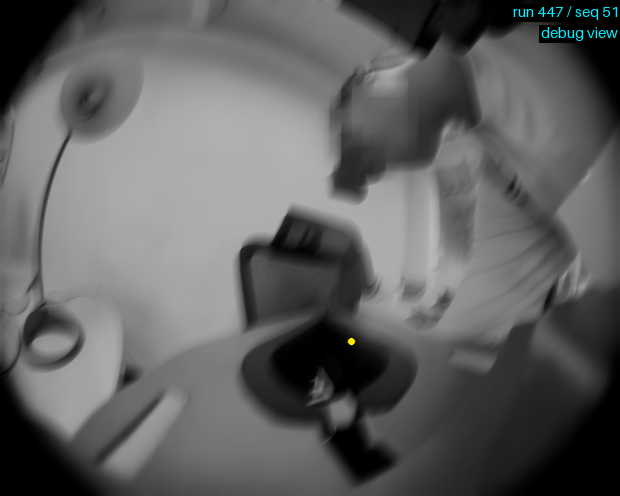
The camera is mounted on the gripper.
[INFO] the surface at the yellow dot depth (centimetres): 8
